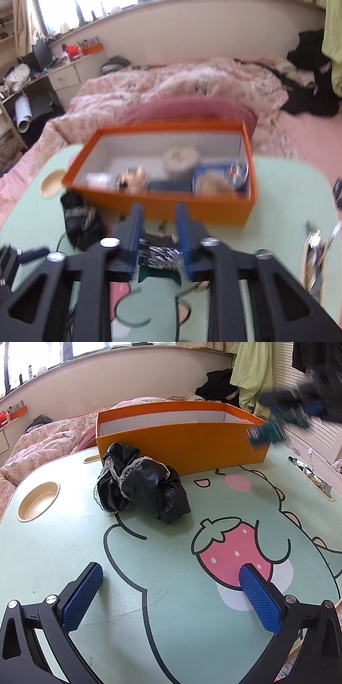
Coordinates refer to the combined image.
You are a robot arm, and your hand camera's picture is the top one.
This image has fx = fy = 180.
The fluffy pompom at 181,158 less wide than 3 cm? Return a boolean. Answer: False
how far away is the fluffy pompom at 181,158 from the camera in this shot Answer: Approximately 26.2 cm
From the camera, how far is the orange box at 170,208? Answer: Approximately 18.8 cm
